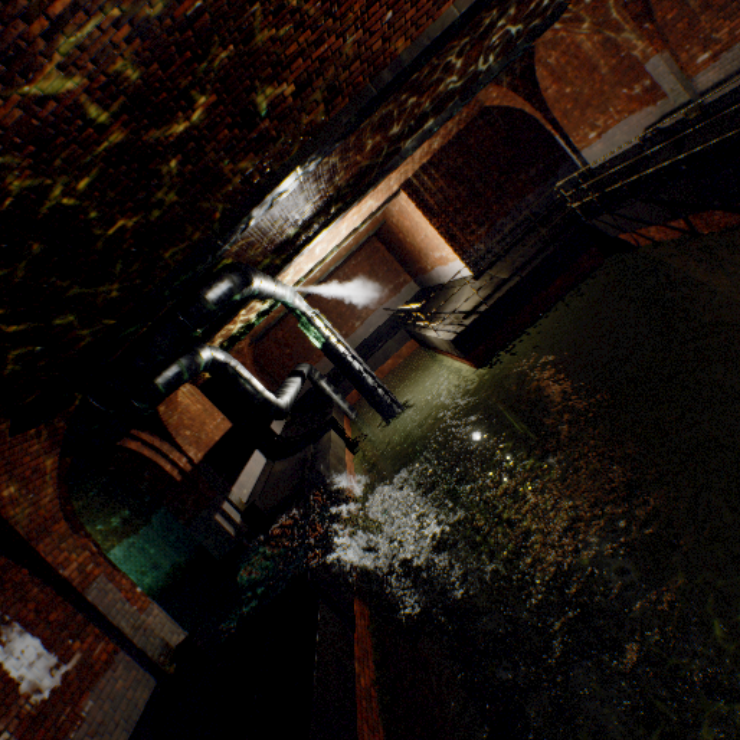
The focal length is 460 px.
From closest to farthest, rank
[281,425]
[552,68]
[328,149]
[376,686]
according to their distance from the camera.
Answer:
[328,149], [376,686], [552,68], [281,425]

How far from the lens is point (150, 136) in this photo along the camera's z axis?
3597 mm

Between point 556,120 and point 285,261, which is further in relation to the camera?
point 556,120

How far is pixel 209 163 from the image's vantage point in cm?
443

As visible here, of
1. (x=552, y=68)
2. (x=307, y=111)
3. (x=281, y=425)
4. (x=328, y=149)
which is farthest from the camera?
(x=281, y=425)

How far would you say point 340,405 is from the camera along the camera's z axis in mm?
20335

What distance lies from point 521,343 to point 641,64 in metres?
7.07

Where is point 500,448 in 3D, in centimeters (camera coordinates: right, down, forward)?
(465, 285, 1681)

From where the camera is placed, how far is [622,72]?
459 inches

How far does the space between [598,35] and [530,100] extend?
3674mm

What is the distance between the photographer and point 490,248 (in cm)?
1547

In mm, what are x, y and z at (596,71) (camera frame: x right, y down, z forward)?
(5858, -7752, 12230)

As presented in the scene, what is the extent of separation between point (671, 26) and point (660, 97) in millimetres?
1689

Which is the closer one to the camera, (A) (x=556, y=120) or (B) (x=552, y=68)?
(B) (x=552, y=68)

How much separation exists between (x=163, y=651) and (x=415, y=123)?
10.3 meters

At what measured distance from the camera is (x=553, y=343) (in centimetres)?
1370

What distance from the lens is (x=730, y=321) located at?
11.5m

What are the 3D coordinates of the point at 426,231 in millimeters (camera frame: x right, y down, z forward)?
(1935, -4816, 16127)

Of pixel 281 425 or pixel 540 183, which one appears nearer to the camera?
pixel 540 183

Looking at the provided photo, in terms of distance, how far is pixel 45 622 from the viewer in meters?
5.41

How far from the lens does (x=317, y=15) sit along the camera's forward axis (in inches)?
154

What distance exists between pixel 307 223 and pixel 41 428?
6.17m

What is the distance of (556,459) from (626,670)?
6068 mm
